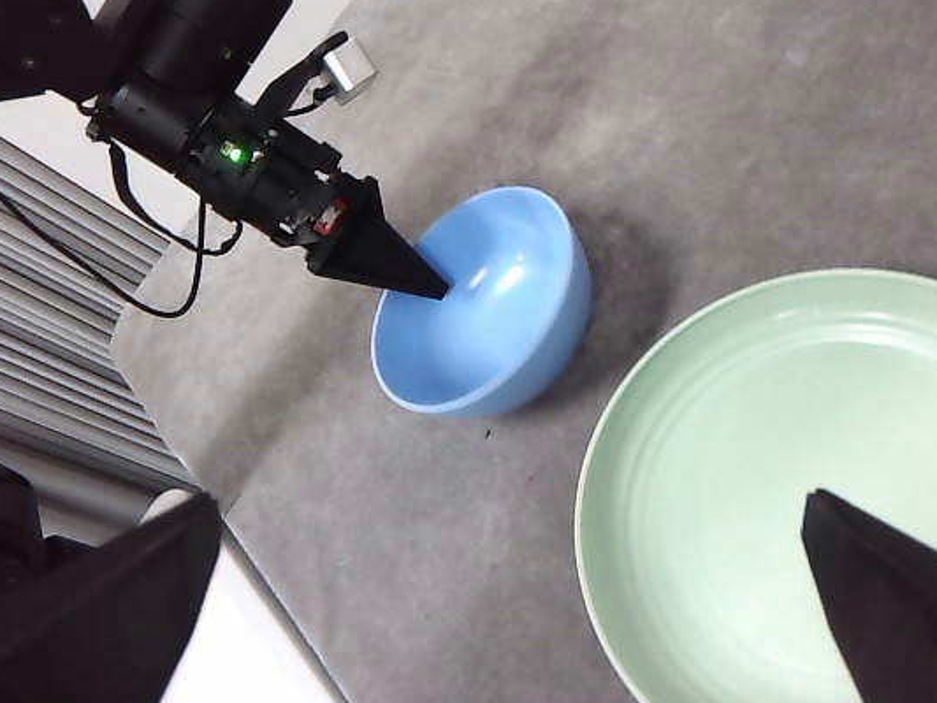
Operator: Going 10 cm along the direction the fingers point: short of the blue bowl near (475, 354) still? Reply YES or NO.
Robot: YES
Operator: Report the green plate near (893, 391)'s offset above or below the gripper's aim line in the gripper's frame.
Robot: The up/down move of the end effector in its own frame that lines it up with the green plate near (893, 391) is 0.069 m down.
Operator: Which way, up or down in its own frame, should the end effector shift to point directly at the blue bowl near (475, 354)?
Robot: To aim directly at the blue bowl near (475, 354), the end effector must shift, in its own frame, down.
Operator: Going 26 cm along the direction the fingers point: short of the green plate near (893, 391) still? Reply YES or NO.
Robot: NO
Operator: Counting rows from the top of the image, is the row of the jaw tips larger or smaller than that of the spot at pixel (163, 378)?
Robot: The row number is larger for the jaw tips.
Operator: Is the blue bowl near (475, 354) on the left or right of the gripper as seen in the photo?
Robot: Confirmed: left.
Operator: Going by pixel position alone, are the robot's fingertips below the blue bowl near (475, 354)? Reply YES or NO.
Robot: YES.
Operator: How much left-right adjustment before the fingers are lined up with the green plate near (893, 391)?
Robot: 0.154 m to the right to line up with the green plate near (893, 391).
